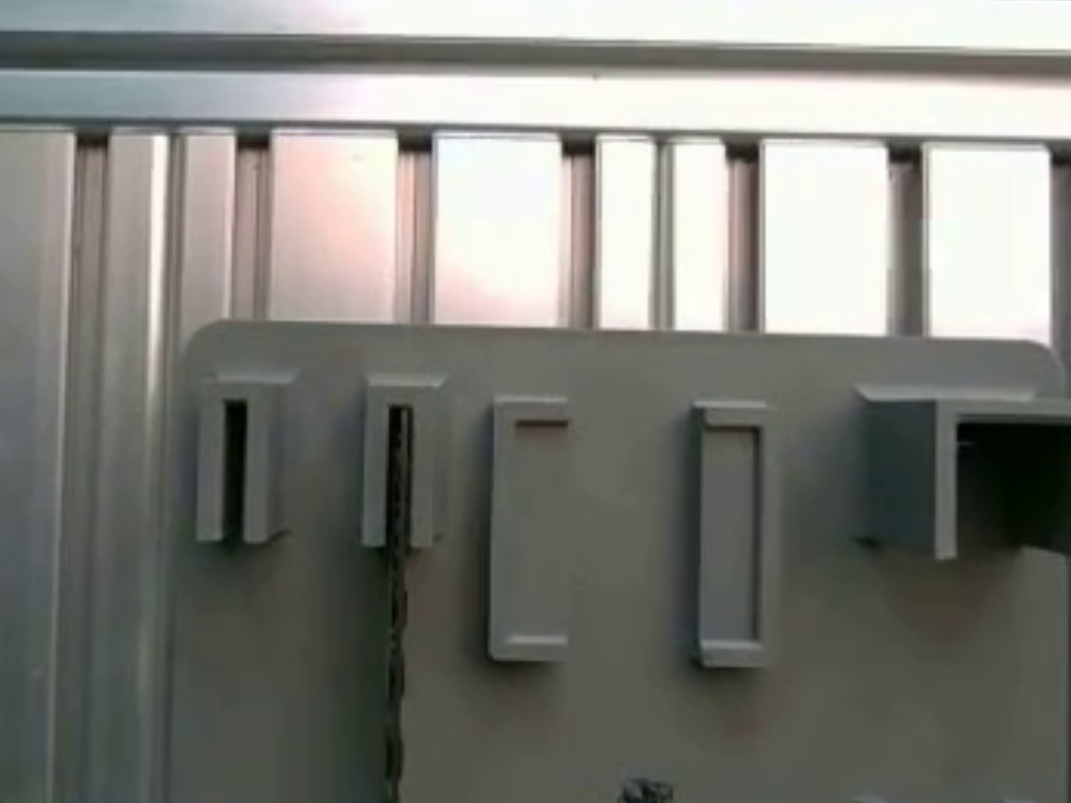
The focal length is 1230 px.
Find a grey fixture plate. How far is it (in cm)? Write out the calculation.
Location: (655, 597)
Opposite edges: (172, 689), (1064, 697)
Size in the image = sqrt((1064 - 172)^2 + (697 - 689)^2) = 892 px
Actual size ≈ 20.9 cm
Distance = focal length * actual size / size in the image = 1230 * 20.9 / 892 = 28.8 cm
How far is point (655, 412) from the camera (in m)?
0.288
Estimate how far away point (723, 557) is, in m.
0.277
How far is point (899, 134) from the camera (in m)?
0.297
